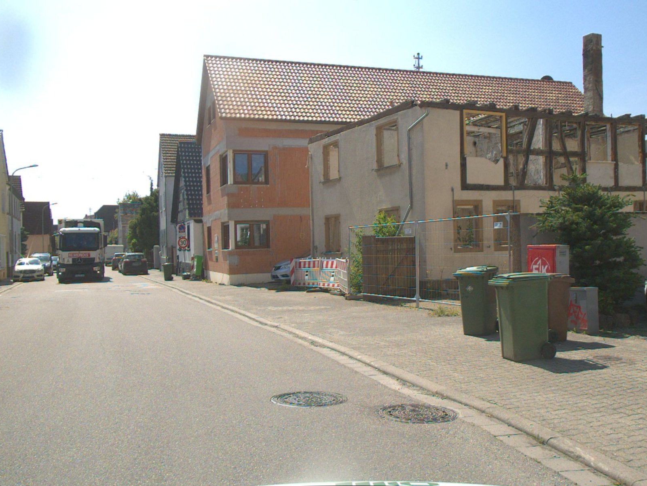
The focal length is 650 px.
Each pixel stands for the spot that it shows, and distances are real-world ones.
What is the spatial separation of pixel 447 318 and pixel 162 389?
23.5 ft

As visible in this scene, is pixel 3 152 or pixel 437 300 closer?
pixel 437 300

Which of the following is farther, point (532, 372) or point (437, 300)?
point (437, 300)

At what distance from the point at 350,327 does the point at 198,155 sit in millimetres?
29162

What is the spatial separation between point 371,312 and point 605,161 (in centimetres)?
1430

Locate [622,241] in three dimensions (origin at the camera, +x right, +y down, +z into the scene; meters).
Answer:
(5.04, -0.03, 10.79)

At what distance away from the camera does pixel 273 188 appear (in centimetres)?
2955

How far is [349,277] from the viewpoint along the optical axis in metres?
18.7

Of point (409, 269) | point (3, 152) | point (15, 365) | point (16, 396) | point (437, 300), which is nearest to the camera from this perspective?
point (16, 396)

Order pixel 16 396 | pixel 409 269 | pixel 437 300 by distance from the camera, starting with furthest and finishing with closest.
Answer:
1. pixel 409 269
2. pixel 437 300
3. pixel 16 396

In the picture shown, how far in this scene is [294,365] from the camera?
8616 mm

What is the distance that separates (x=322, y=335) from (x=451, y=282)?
7994mm

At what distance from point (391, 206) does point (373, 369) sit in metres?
12.0

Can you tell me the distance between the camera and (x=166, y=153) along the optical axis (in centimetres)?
4940

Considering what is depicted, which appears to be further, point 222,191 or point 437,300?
point 222,191

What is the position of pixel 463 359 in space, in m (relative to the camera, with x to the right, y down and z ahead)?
(1.84, 1.47, 8.54)

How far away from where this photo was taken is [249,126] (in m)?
29.2

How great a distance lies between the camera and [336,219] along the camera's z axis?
2583cm

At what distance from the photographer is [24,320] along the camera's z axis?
51.9ft

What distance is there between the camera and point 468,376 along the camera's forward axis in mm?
7513

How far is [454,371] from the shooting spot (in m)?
7.77

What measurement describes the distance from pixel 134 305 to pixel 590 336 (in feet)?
45.3

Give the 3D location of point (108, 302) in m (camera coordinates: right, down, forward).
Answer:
(-6.83, 1.80, 21.13)
